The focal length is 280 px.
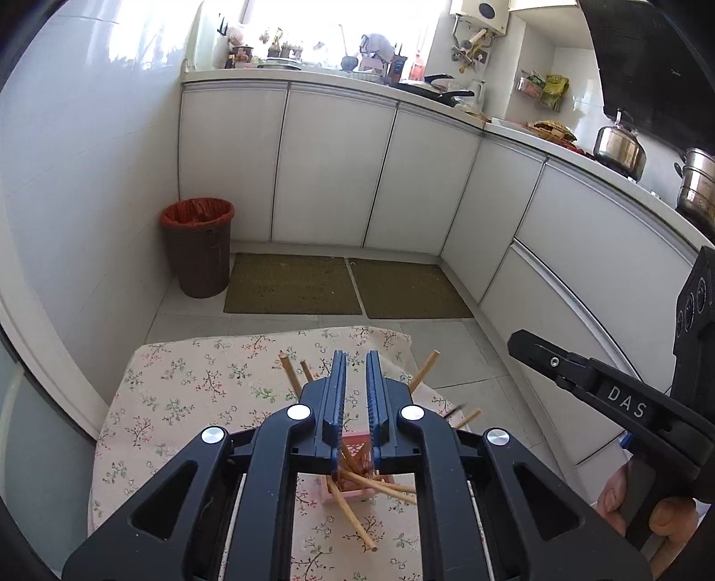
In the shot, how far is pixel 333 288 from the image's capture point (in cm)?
108.8

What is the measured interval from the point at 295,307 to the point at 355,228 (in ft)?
1.431

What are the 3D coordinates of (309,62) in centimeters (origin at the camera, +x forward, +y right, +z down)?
(109.0, -26.4, -124.1)

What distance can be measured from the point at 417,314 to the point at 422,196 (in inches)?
19.75

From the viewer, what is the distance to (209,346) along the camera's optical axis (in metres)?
0.433

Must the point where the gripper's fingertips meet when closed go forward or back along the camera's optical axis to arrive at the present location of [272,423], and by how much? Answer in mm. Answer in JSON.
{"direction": "back", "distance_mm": 61}

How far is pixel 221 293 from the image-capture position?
3.026ft

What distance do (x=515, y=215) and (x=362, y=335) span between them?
72.4 centimetres

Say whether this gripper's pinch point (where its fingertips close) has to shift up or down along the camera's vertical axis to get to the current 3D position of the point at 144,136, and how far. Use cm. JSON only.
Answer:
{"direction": "up", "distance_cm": 47.4}

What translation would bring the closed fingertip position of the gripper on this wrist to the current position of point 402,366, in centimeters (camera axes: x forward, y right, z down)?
(48.0, 10.3, 13.5)

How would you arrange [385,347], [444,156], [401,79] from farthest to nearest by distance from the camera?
[401,79], [444,156], [385,347]

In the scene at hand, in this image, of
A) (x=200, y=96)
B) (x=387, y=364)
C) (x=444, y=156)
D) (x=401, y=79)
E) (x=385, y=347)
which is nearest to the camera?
(x=387, y=364)

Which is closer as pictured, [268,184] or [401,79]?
[268,184]

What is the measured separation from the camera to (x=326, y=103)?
0.800 m

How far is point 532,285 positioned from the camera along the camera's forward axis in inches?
30.33

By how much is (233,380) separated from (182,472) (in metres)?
0.397

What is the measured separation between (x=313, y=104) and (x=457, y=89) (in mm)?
922

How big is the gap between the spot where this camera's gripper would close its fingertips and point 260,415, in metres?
0.317

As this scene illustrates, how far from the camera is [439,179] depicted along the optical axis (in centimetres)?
106.8

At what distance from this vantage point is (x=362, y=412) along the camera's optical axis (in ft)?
1.362

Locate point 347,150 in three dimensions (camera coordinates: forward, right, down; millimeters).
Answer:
(929, -37, -526)

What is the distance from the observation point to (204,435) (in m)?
0.060

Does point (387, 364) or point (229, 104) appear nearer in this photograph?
point (387, 364)

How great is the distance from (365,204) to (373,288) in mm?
349

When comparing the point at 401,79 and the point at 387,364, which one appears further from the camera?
the point at 401,79

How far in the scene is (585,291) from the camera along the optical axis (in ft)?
1.873

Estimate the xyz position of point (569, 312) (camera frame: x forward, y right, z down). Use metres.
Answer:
(0.624, 0.613, 0.058)
